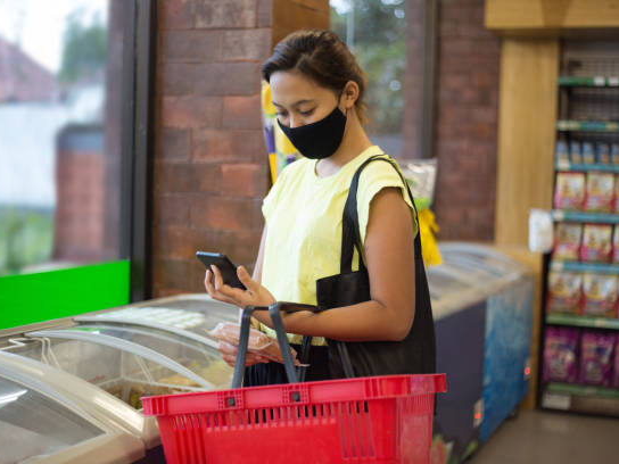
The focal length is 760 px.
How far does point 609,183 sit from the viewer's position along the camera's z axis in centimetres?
474

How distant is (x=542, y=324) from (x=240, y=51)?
9.99 ft

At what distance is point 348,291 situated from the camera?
1.45 metres

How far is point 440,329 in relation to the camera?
3.13 metres

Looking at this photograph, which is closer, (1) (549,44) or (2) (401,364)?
(2) (401,364)

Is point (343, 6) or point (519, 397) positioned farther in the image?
point (343, 6)

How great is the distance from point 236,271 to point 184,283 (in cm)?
159

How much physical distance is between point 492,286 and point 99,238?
16.8 metres

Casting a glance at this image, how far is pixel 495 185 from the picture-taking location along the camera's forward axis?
18.4ft

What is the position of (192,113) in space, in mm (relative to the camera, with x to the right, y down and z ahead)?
(-452, -460, 2927)

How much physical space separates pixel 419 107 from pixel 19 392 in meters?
4.57

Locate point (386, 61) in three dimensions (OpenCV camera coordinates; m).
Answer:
(0.66, -1.47, 6.56)

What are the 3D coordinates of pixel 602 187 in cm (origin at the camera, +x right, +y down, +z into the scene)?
(182, -28, 475)

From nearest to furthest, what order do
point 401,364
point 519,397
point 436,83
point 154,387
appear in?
1. point 401,364
2. point 154,387
3. point 519,397
4. point 436,83

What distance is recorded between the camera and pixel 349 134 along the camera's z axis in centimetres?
154

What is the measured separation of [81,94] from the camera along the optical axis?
1492 cm

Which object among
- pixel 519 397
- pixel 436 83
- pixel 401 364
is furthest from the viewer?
pixel 436 83

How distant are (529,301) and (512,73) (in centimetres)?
158

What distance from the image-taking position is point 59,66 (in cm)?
1438

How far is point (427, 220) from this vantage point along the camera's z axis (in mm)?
3056

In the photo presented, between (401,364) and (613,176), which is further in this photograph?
(613,176)

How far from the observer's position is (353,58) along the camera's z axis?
1.53 metres

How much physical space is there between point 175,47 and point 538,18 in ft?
8.75
